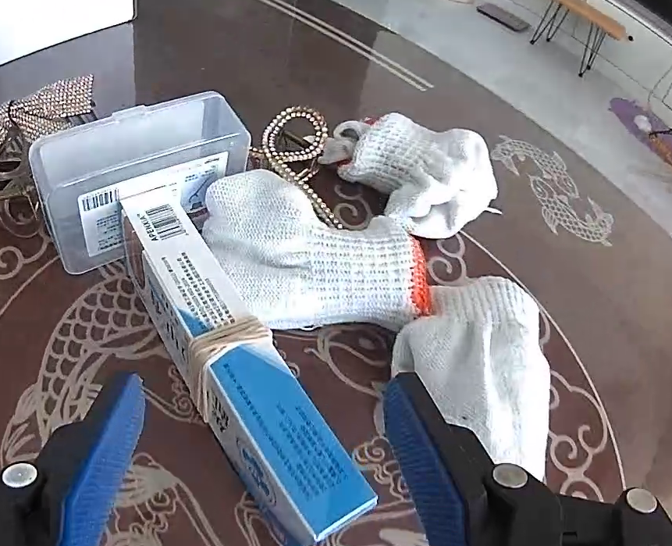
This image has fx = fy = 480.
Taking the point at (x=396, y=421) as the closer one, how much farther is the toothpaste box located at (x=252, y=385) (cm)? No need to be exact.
3 cm
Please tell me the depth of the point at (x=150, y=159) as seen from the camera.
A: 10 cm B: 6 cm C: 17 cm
C: 17 cm
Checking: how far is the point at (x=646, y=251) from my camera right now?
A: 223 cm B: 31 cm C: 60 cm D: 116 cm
B: 31 cm
